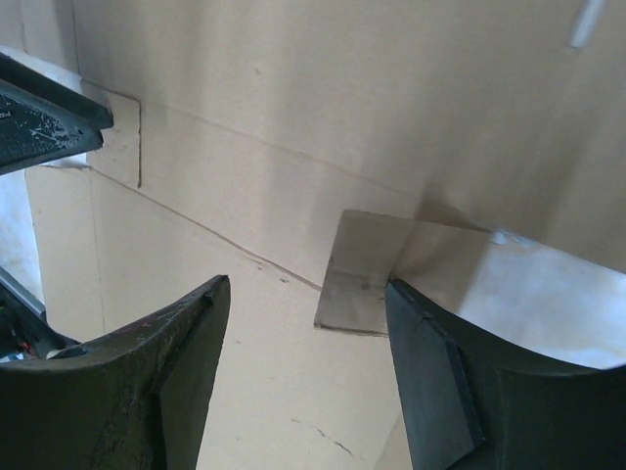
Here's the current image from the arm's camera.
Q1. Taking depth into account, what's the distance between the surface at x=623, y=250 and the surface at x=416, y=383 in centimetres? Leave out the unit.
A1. 8.2

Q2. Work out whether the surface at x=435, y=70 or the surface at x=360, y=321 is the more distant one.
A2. surface at x=360, y=321

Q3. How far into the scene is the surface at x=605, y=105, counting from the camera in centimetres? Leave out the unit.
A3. 11.4

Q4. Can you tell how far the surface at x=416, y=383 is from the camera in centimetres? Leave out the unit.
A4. 10.7

